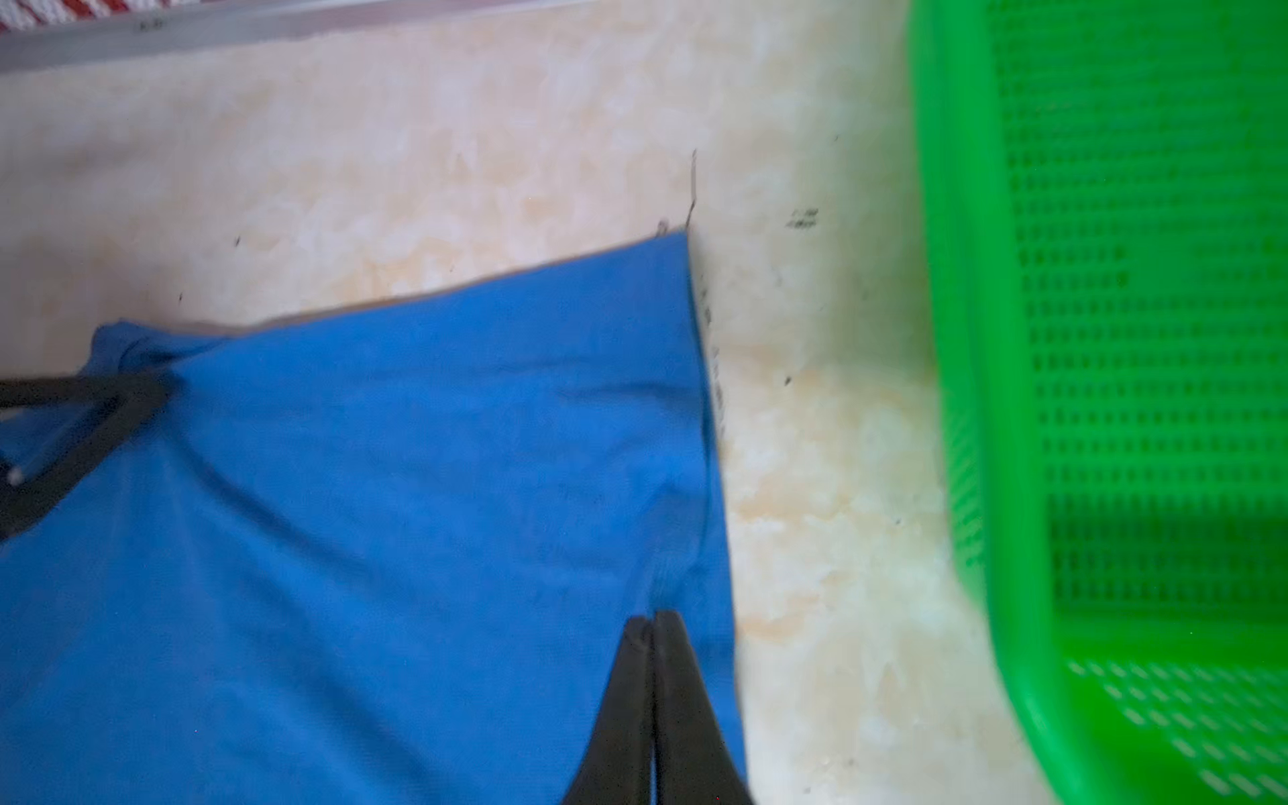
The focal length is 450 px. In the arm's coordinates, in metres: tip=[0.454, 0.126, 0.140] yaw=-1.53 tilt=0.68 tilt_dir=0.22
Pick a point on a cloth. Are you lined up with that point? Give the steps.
Cloth: at (383, 488)
Where the gripper would land if lowered straight down: (684, 559)
Error right in the picture ≈ -0.159 m
Error up in the picture ≈ 0.033 m
Picture right, in the arm's axes = (cos(yaw), sin(yaw)) = (cos(-1.53), sin(-1.53)) = (0.041, -0.999)
Picture up, in the arm's axes = (-sin(yaw), cos(yaw)) = (0.999, 0.041)
Move = error right * picture right + error up * picture up = -0.159 * (0.041, -0.999) + 0.033 * (0.999, 0.041) = (0.026, 0.160) m
Target = tip + move = (0.454, 0.126) + (0.026, 0.160) = (0.480, 0.286) m
Distance to move = sqrt(0.026^2 + 0.160^2) = 0.162 m
Lined up (within 0.02 m)? 0.162 >= 0.02, so no
